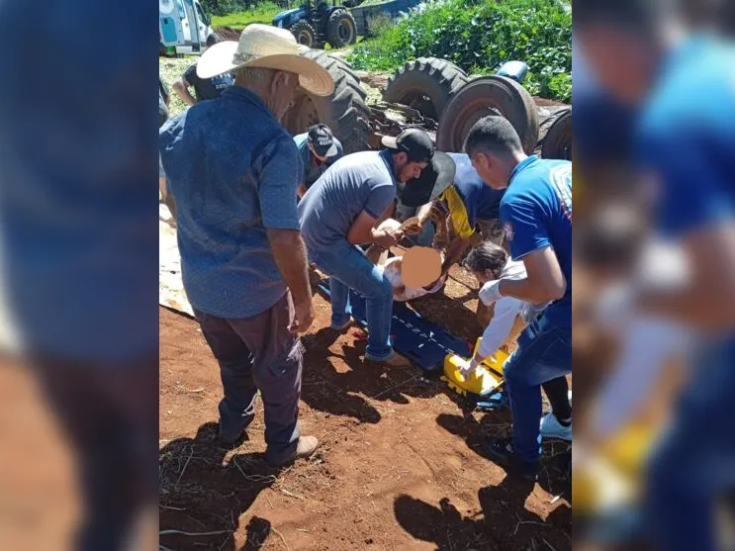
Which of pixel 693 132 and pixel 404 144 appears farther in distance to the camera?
pixel 404 144

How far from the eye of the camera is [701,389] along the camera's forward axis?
0.58 meters

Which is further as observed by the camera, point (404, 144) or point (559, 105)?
point (559, 105)

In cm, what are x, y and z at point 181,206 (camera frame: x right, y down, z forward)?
(-77, -29, 251)

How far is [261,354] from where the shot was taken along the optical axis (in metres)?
2.74

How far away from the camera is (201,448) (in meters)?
3.15

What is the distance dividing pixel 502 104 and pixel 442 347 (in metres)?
3.20

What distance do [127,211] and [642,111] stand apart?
1.97 ft

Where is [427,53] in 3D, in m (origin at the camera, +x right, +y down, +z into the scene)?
(1.54, -5.66, 15.41)

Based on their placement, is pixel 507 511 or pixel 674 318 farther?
pixel 507 511

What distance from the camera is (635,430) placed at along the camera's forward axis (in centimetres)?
62

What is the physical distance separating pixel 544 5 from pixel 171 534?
1579 centimetres

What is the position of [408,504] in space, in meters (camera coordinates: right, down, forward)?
(0.20, 1.12, 2.95)

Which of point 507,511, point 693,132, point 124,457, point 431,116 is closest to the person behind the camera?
point 693,132

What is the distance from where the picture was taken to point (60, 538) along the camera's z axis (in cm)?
75

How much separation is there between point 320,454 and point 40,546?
253 centimetres

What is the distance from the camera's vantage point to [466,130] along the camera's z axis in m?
6.81

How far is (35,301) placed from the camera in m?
0.71

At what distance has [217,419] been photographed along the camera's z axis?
339 centimetres

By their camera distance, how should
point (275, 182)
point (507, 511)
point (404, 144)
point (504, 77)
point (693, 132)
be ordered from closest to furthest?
1. point (693, 132)
2. point (275, 182)
3. point (507, 511)
4. point (404, 144)
5. point (504, 77)

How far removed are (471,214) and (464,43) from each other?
11521mm

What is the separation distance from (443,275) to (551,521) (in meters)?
2.28

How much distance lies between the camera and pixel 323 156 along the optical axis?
4643 mm
